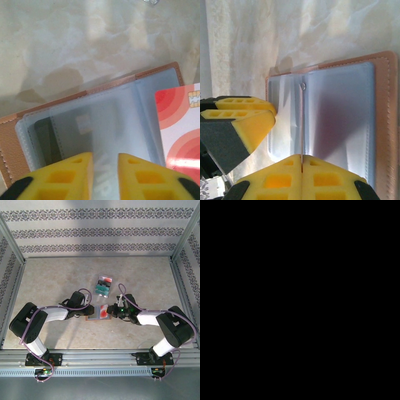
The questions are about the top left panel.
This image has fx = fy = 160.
<question>What lateral correction lines the TCP up with the red-and-white credit card at (x=193, y=124)?</question>
<answer>Right by 6.2 centimeters.</answer>
<question>In a straight line, how far is the open card holder at (x=3, y=137) from the fingertips?</question>
<answer>Approximately 5.5 centimeters.</answer>
<question>Up or down from the gripper's aim in the wrist cam: how far to the red-and-white credit card at (x=193, y=124)?</question>
<answer>Up by 0.7 centimeters.</answer>
